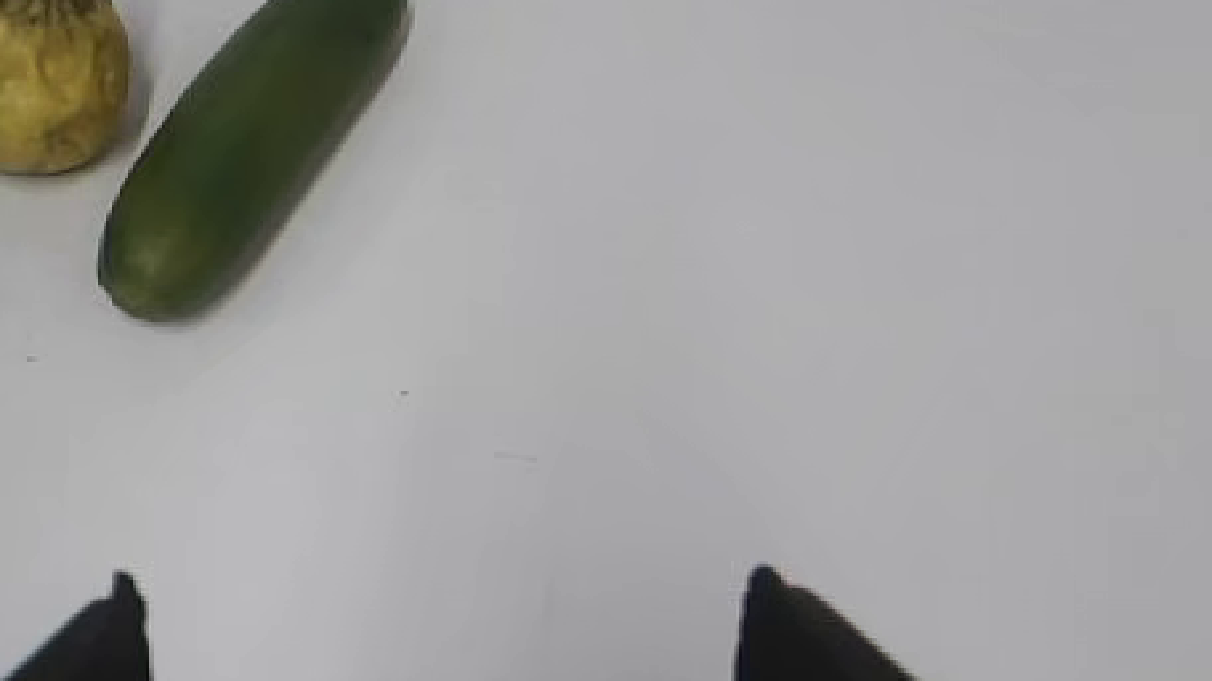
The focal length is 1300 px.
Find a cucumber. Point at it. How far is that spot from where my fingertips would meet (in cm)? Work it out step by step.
Where the fingertips would meet: pixel (445, 680), depth: about 12.1 cm
Cucumber: pixel (243, 142), depth: about 41.0 cm
Forward = object depth - fingertip depth = 41.0 - 12.1 = 28.9 cm
Right of the fingertips: about -6.6 cm
Down from the fingertips: about -10.8 cm
Straight-line distance = sqrt(forward^2 + right^2 + down^2) = sqrt(28.9^2 + (-6.6)^2 + (-10.8)^2) = 31.6 cm
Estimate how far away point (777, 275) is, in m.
0.442
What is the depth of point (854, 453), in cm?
40.2
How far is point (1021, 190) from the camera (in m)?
0.471
